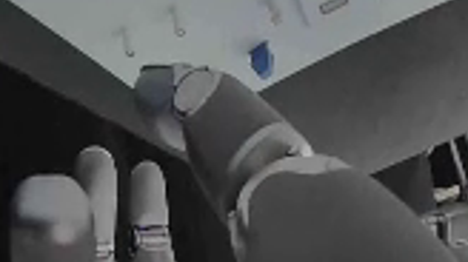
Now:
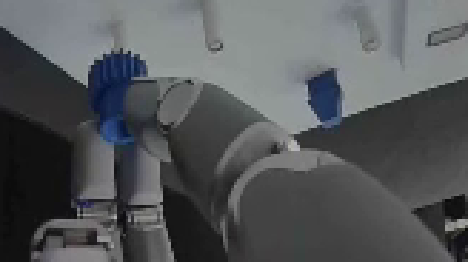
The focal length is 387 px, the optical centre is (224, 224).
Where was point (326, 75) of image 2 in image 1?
[261, 46]
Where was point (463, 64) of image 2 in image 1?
[361, 23]
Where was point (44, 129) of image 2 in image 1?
[78, 103]
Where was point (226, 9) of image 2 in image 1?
[186, 12]
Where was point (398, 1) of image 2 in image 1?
out of view
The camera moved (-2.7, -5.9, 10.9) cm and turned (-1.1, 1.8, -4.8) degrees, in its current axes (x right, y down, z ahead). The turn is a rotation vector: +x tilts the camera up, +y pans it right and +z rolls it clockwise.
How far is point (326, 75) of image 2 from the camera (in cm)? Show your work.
In image 1: (261, 46)
Lens distortion: too large to triangulate
Depth ~ 21.3 cm
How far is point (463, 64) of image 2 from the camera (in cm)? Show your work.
In image 1: (361, 23)
Lens distortion: too large to triangulate
Depth ~ 21.0 cm
